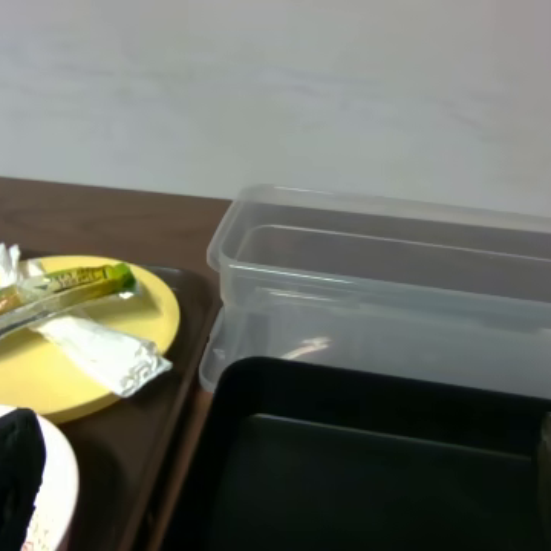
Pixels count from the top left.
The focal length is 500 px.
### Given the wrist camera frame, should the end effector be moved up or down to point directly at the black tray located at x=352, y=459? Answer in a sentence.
As shown by the wrist cam, the gripper reaches the black tray located at x=352, y=459 in aim by moving down.

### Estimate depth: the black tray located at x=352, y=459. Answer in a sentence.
In camera coordinates, the black tray located at x=352, y=459 has a depth of 298 mm.

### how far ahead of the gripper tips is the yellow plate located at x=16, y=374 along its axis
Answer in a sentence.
Measured along the approach axis, the fingertips are short of the yellow plate by 198 mm.

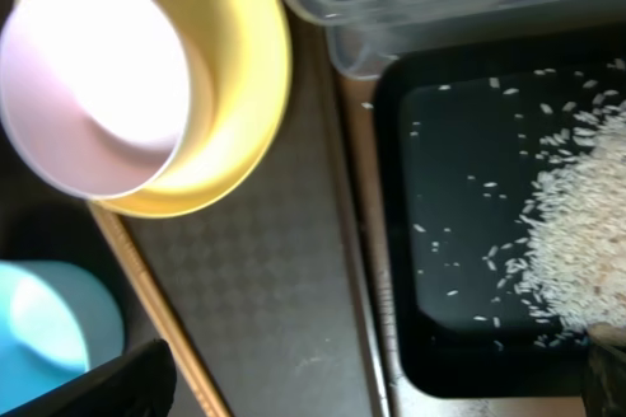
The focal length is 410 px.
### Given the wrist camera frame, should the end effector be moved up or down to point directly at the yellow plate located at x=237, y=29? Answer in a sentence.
As shown by the wrist cam, the gripper reaches the yellow plate in aim by moving up.

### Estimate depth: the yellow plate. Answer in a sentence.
In camera coordinates, the yellow plate has a depth of 253 mm.

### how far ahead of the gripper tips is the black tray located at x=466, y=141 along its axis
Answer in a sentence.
Measured along the approach axis, the fingertips are short of the black tray located at x=466, y=141 by 175 mm.

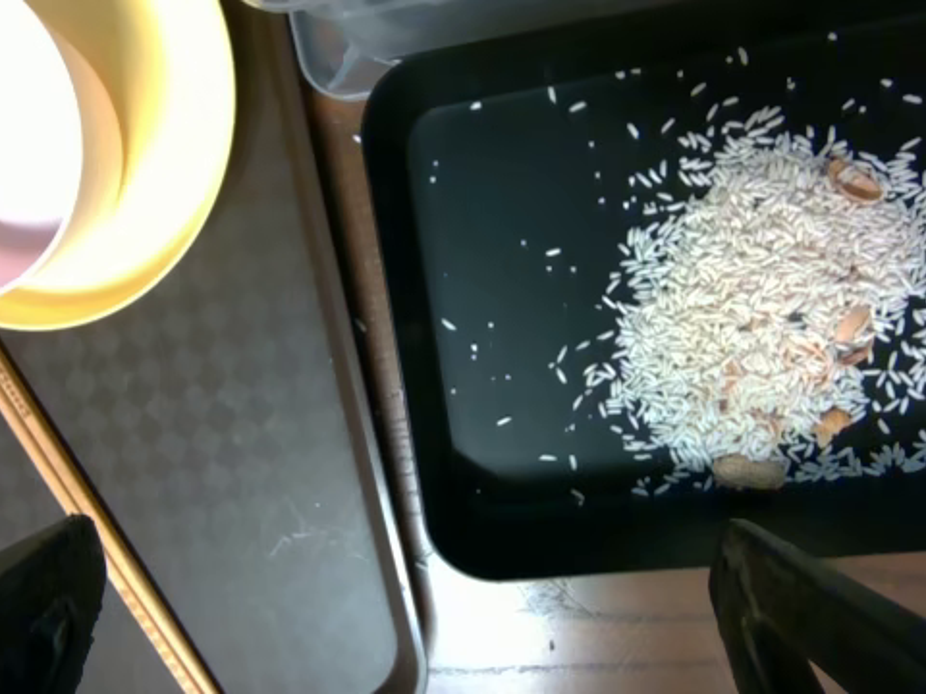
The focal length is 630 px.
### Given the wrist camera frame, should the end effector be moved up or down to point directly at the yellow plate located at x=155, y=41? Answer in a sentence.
As shown by the wrist cam, the gripper reaches the yellow plate in aim by moving up.

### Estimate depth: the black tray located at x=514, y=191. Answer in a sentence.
In camera coordinates, the black tray located at x=514, y=191 has a depth of 244 mm.

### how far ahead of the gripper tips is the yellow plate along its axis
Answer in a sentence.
Measured along the approach axis, the fingertips are short of the yellow plate by 203 mm.

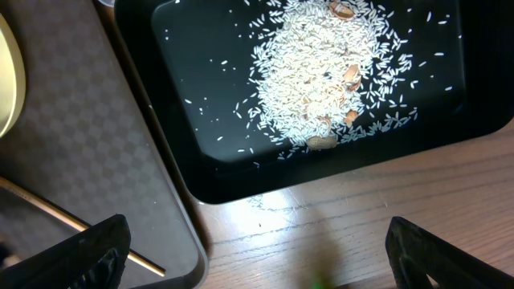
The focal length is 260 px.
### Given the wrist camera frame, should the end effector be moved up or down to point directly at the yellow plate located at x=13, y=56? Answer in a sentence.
As shown by the wrist cam, the gripper reaches the yellow plate in aim by moving up.

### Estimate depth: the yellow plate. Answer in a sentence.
In camera coordinates, the yellow plate has a depth of 227 mm.

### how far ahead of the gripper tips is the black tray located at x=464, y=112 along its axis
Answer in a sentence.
Measured along the approach axis, the fingertips are short of the black tray by 156 mm.

